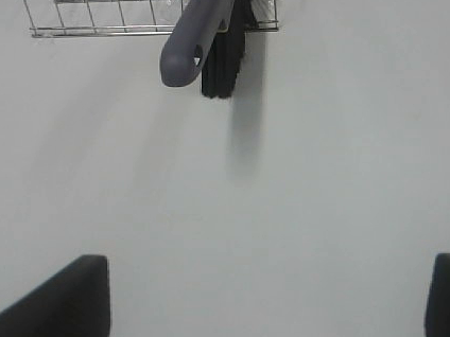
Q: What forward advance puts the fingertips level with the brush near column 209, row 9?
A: 37 cm
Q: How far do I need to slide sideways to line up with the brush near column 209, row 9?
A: 4 cm left
